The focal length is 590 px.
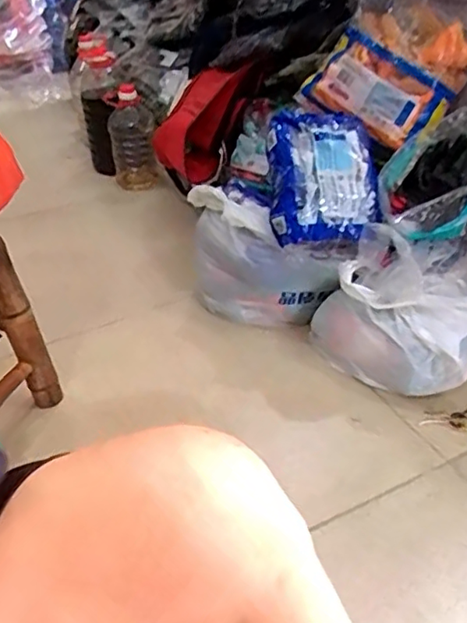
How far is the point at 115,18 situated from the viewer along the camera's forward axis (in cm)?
186.7

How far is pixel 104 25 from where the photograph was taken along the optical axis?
6.265ft

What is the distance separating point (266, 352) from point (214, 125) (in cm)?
51.7

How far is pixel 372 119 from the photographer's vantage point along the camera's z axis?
1.02m

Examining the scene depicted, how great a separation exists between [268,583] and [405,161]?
76.9cm

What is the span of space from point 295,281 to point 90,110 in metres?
0.98

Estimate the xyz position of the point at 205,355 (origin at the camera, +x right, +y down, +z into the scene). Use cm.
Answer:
(-5.2, 8.2, 110.0)

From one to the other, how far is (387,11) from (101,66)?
957 millimetres

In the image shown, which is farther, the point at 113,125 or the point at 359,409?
the point at 113,125

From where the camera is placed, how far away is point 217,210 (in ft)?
3.61

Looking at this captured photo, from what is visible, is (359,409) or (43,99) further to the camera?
(43,99)

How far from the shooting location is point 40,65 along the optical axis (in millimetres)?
2506

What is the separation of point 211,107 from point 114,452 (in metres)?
1.07

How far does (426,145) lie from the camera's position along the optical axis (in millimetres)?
988

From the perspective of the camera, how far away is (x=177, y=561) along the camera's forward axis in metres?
0.33

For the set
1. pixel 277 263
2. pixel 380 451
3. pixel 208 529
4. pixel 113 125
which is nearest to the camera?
pixel 208 529

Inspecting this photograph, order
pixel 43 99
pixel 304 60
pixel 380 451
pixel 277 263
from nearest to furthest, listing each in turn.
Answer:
pixel 380 451, pixel 277 263, pixel 304 60, pixel 43 99

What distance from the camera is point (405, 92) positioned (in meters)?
0.95

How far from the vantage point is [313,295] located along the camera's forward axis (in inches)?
42.49

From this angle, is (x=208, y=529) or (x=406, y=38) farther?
(x=406, y=38)

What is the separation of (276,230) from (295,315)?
0.666 feet

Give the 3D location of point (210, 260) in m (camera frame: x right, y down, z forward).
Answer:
(-0.043, -0.097, 1.135)

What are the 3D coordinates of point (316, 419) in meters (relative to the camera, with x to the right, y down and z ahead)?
(0.138, 0.180, 0.977)
